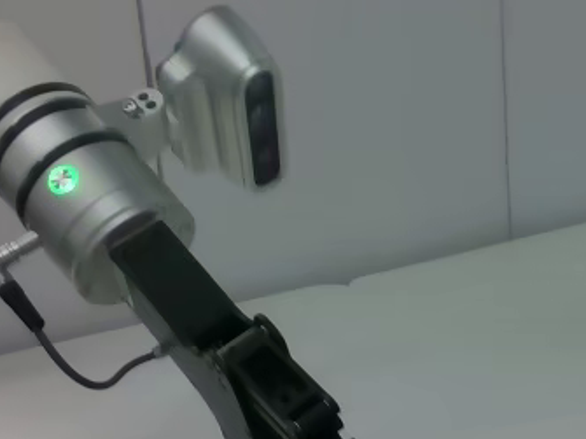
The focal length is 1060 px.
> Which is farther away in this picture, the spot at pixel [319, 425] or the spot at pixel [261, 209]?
The spot at pixel [261, 209]
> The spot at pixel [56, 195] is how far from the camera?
46.2 cm
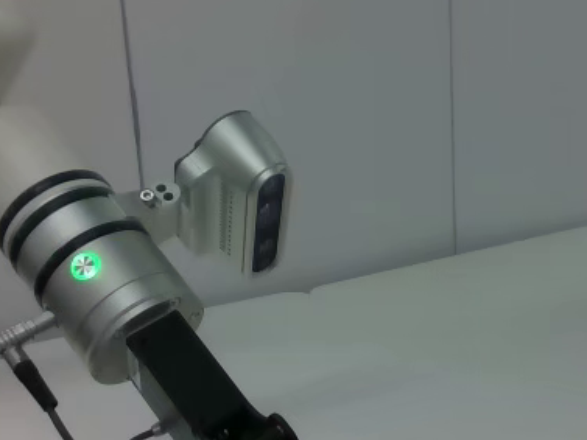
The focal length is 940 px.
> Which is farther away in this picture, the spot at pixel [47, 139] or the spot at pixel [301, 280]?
The spot at pixel [301, 280]
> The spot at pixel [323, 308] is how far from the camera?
96.2 cm
